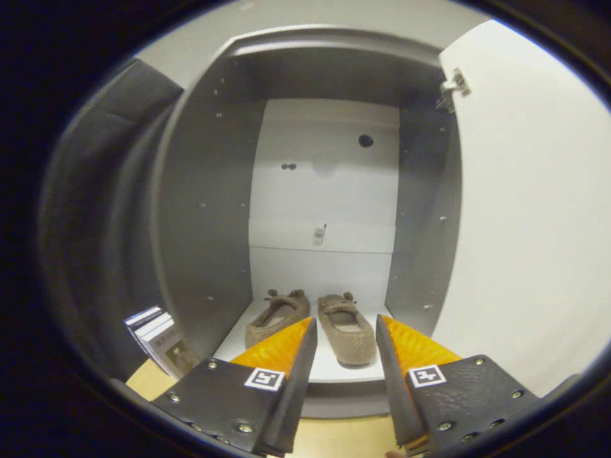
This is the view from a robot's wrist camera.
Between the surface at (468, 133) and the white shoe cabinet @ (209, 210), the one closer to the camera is the surface at (468, 133).
